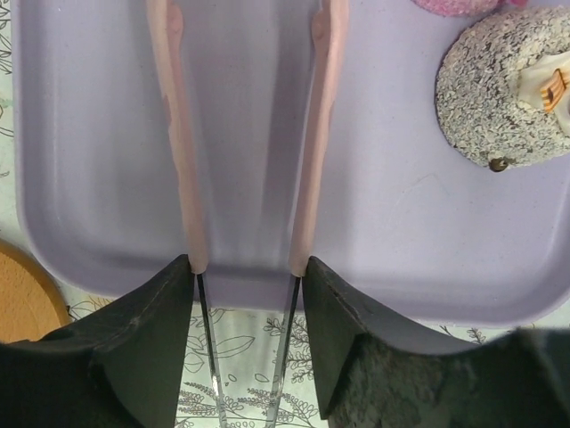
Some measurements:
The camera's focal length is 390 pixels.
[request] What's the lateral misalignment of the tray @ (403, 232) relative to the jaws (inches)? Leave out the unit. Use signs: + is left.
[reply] -2.5
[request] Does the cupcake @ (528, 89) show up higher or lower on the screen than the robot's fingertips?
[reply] higher
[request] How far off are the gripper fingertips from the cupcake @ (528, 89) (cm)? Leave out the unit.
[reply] 10.8
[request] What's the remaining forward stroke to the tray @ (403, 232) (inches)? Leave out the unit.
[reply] 0.6
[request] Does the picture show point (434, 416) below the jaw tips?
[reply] yes
